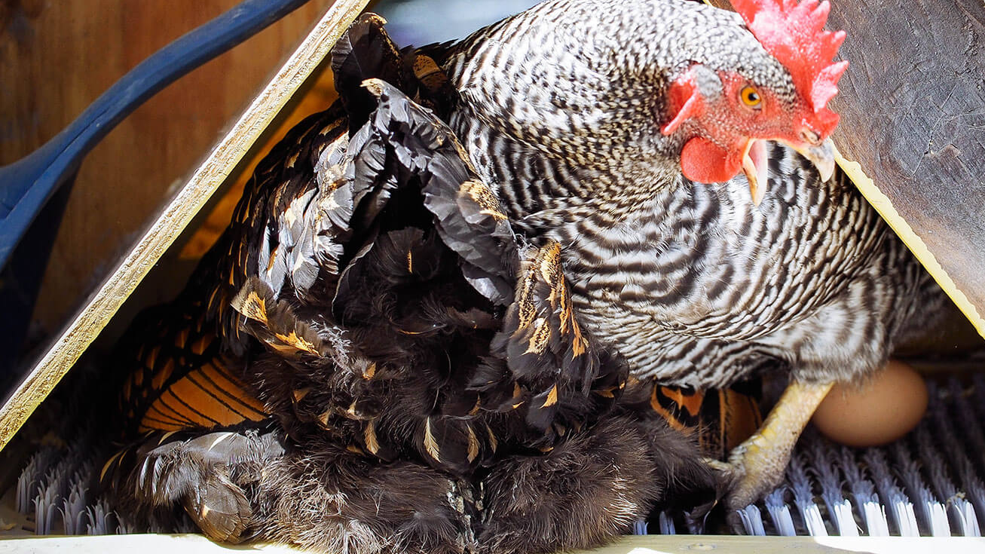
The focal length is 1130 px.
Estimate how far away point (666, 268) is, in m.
0.441
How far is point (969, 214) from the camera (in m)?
0.405
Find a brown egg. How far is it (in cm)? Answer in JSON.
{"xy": [873, 407], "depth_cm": 52.5}
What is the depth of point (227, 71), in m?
0.576
